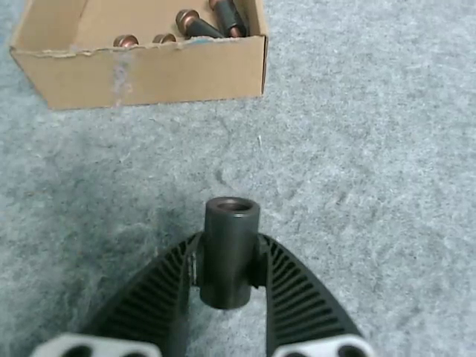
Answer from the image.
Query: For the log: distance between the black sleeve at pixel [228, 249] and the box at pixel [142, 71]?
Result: 14.8cm
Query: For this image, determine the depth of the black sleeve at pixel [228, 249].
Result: 11.0cm
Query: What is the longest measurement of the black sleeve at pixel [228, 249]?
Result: 3.9cm
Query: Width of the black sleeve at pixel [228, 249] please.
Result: 2.1cm
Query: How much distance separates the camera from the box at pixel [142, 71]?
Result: 21.1cm
